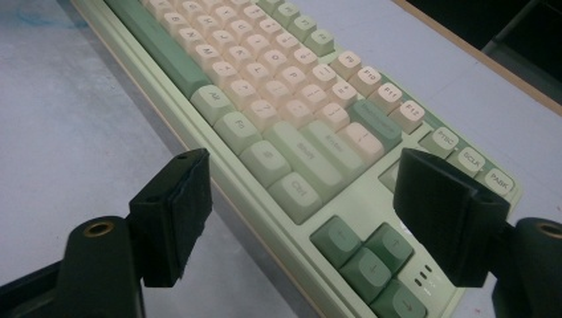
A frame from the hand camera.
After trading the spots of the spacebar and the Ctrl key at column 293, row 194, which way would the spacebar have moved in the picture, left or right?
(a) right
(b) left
a
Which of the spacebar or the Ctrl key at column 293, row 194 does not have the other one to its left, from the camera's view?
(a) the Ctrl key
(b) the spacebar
b
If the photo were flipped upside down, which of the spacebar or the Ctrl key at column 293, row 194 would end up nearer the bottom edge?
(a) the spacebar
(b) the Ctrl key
a
